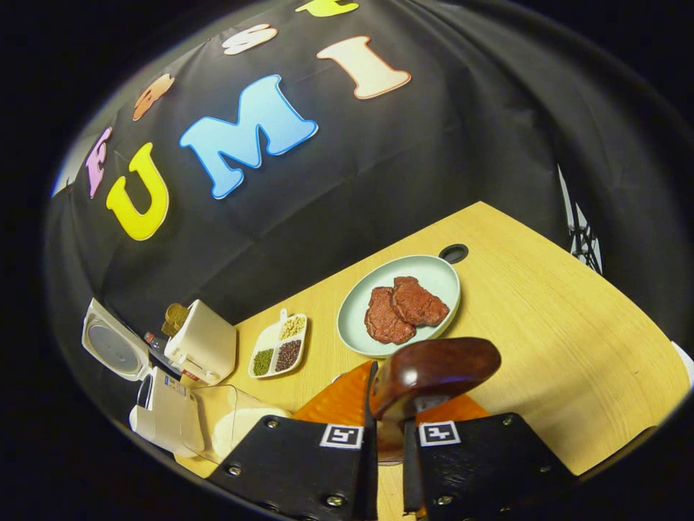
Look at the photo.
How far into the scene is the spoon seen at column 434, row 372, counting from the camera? 5.0cm.
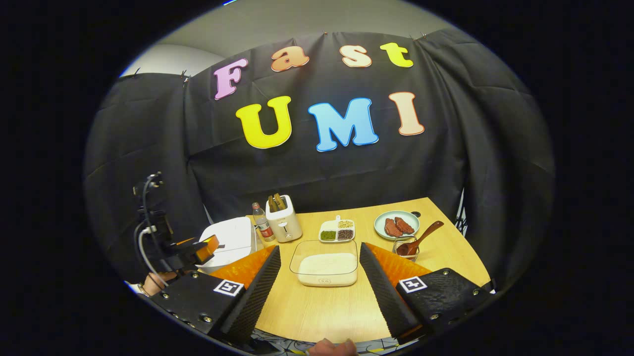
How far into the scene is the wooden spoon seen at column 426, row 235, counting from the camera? 34.7cm.
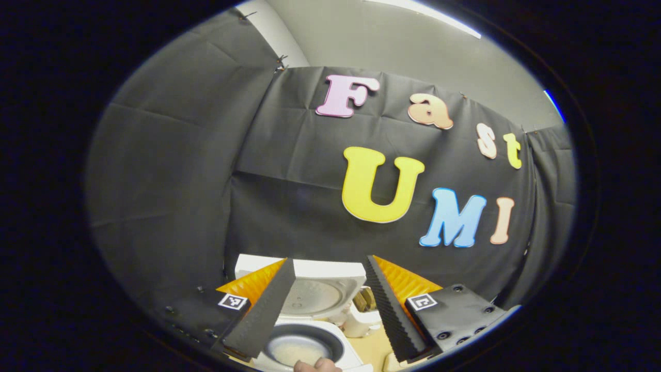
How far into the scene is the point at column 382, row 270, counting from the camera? 12.6cm.
